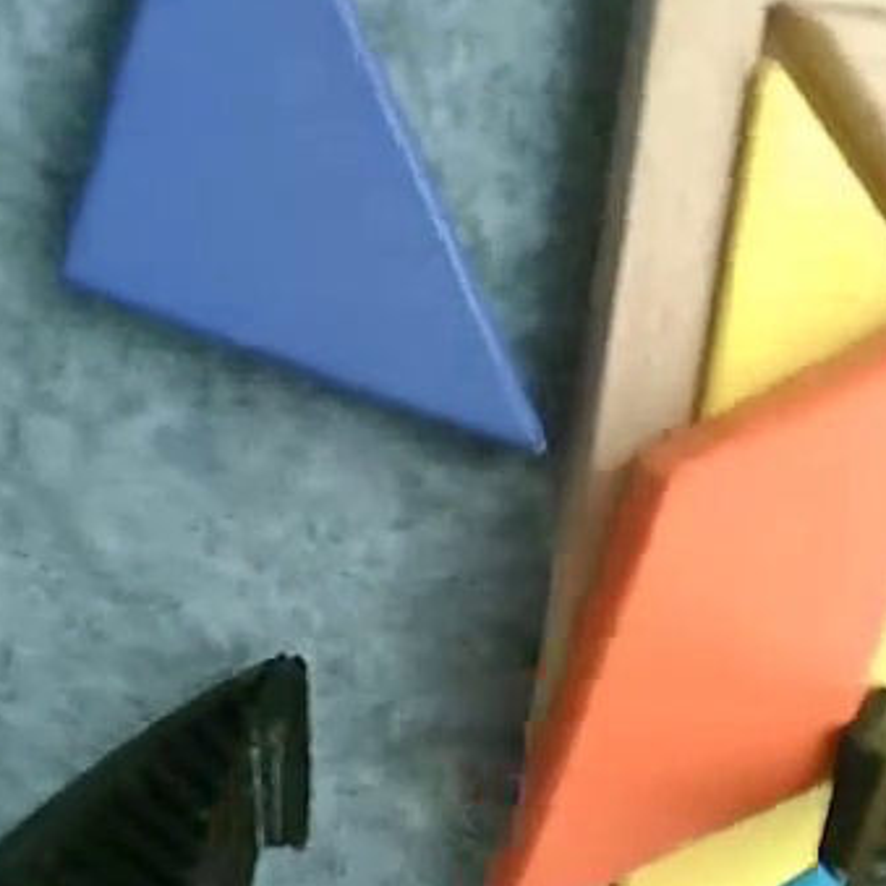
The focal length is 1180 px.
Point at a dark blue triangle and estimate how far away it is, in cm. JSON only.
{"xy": [262, 210], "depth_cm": 10.2}
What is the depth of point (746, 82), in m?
0.102
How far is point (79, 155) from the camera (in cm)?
10.9
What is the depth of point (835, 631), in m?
0.109
